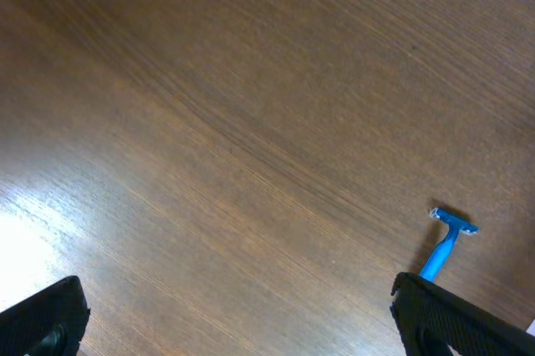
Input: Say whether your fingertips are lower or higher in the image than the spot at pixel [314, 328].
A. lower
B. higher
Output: B
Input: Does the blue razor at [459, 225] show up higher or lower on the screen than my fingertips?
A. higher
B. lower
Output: A
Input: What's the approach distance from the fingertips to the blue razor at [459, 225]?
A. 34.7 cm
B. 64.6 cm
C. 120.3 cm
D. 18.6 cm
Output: D
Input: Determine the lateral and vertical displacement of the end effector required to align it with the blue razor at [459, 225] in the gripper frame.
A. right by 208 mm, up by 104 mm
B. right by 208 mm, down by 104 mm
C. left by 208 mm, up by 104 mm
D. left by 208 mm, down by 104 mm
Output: B
